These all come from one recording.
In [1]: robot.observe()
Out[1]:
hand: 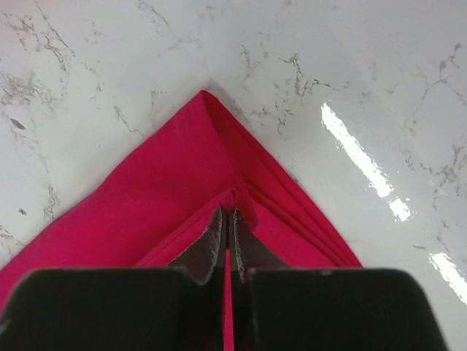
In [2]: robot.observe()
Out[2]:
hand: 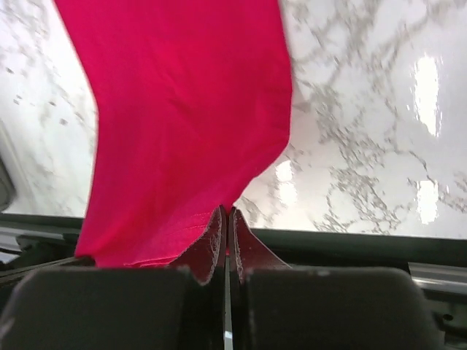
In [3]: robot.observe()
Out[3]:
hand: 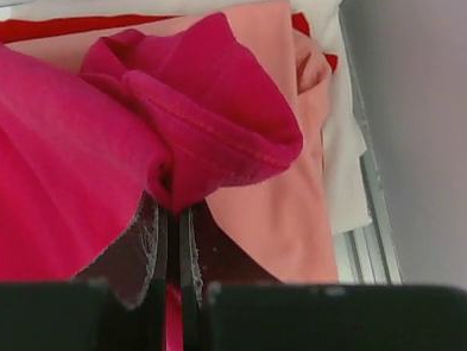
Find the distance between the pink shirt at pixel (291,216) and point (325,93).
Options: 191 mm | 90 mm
90 mm
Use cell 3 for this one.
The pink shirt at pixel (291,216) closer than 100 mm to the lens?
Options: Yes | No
No
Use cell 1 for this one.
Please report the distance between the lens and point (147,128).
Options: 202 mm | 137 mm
202 mm
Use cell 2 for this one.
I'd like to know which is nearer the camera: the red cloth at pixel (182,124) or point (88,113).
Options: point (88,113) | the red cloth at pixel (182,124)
the red cloth at pixel (182,124)
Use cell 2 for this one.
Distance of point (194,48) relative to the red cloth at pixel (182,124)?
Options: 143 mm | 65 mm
65 mm
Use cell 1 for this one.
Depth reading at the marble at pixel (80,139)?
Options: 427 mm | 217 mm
217 mm
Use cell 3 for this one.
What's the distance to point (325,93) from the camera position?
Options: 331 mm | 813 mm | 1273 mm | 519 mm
331 mm
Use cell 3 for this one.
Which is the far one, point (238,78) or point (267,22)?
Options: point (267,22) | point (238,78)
point (267,22)
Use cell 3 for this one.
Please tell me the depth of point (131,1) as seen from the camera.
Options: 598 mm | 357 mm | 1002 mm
357 mm
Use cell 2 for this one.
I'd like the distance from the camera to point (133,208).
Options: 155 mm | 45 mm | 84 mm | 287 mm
287 mm
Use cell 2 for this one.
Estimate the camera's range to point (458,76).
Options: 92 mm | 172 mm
172 mm
